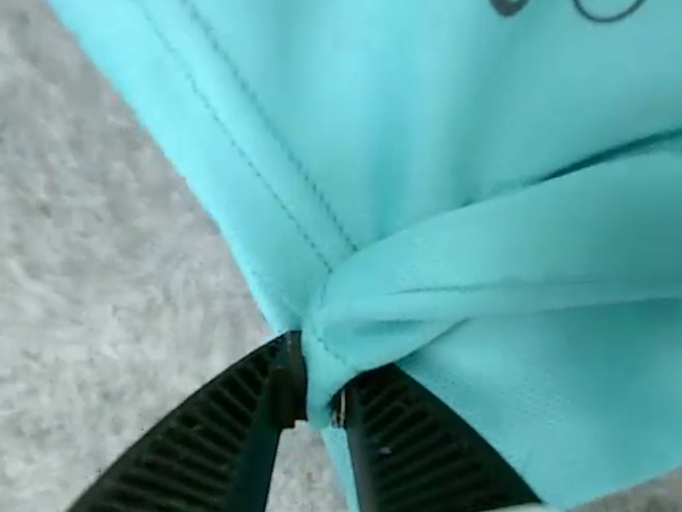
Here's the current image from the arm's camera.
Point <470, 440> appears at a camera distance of 3.7 inches.
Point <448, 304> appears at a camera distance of 4.7 inches.
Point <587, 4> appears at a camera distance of 4.1 inches.
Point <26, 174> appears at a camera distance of 4.8 inches.
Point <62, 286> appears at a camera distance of 5.1 inches.
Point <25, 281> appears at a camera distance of 5.1 inches.
